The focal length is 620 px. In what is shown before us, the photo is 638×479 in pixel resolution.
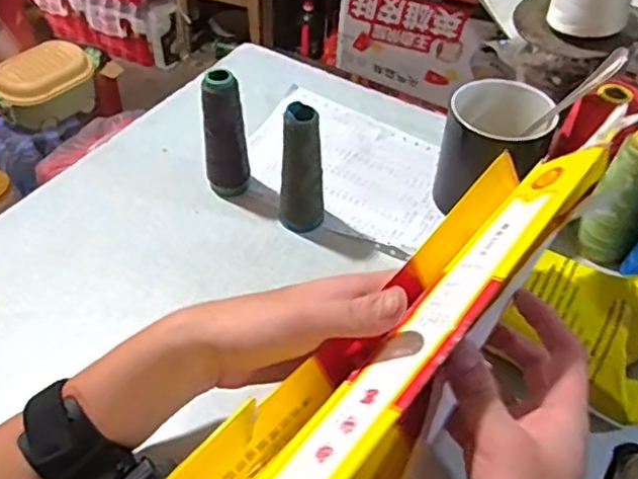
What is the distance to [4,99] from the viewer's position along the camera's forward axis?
4.599ft

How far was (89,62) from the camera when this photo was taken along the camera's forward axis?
1.50 m

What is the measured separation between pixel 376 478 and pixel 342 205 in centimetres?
27.8

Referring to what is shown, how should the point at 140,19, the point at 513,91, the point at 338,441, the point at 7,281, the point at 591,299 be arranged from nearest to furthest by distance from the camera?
the point at 338,441 → the point at 591,299 → the point at 7,281 → the point at 513,91 → the point at 140,19

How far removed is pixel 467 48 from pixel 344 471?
2.500 feet

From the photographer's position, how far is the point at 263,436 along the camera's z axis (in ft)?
1.10

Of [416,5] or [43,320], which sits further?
[416,5]

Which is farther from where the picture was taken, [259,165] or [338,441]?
[259,165]

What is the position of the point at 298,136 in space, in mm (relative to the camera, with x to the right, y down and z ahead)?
(-16, -77, 465)

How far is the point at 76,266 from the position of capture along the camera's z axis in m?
0.48

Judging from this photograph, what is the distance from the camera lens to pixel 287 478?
286mm

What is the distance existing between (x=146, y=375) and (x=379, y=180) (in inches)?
12.43

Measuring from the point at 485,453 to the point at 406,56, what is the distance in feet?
2.57

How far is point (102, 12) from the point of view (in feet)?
6.75

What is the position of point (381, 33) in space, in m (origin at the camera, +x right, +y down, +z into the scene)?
(0.098, -0.326, 0.995)

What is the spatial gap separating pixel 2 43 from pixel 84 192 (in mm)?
1112

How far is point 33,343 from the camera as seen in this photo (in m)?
0.44

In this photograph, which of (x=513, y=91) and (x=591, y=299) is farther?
(x=513, y=91)

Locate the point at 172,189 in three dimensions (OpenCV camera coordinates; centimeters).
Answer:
(-13.2, -4.4, 54.9)

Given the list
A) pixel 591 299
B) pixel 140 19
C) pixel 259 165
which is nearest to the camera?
pixel 591 299

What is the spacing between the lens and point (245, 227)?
20.68 inches

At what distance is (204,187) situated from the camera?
551 millimetres

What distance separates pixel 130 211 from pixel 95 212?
0.03 metres
